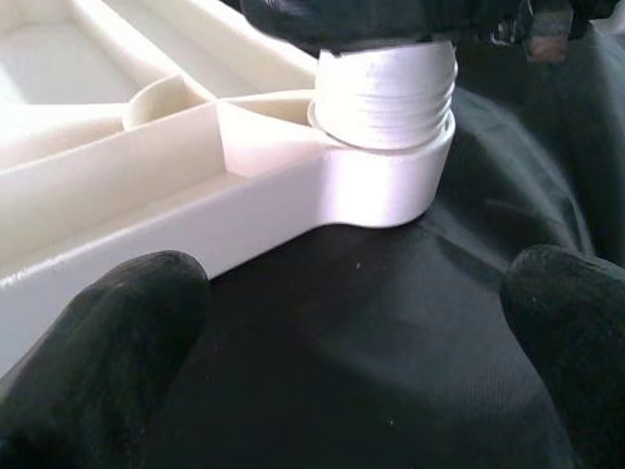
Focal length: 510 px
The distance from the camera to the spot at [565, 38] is 12.6 centimetres.
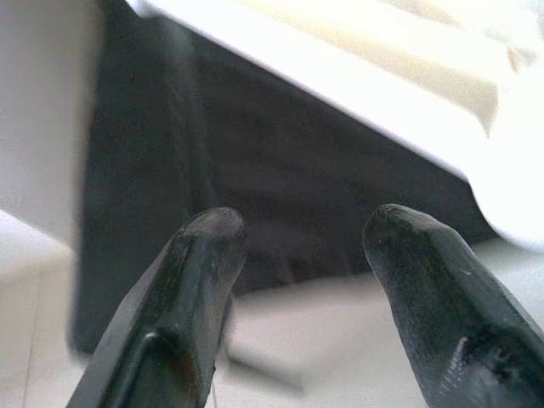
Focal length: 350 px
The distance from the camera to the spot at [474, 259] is 6.7 centimetres.
